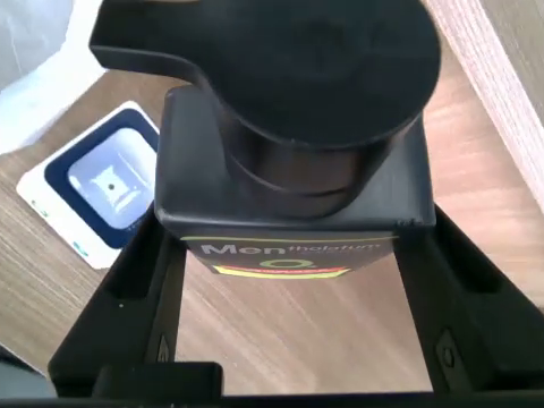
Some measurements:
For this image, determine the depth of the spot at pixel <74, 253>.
roughly 33.1 cm

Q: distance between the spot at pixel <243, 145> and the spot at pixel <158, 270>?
roughly 4.3 cm

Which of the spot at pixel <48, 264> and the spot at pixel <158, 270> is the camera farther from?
the spot at pixel <48, 264>

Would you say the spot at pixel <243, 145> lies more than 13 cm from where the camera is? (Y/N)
N

